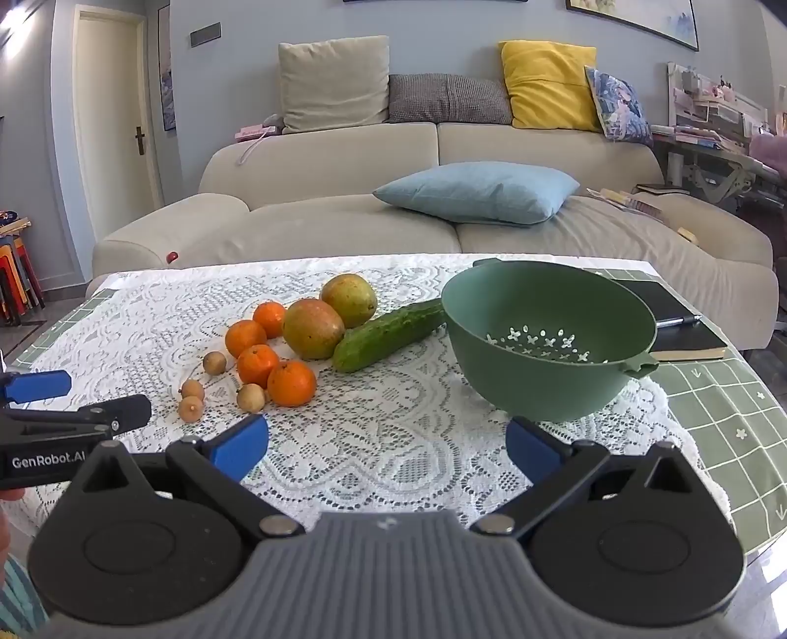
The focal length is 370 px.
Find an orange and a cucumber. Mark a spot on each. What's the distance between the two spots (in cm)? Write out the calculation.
Orange: pixel (290, 382), depth ≈ 31.2 cm
Cucumber: pixel (375, 340), depth ≈ 36.4 cm
Offset across the image ≈ 8.1 cm
Depth offset = 36.4 − 31.2 = 5.2 cm
Distance = √(offset across the image² + depth offset²) = √(8.1² + 5.2²) = 9.6 cm
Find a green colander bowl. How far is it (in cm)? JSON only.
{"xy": [547, 340], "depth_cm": 38.5}
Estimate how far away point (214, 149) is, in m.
1.452
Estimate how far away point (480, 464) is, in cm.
25.7
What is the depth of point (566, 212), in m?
0.852
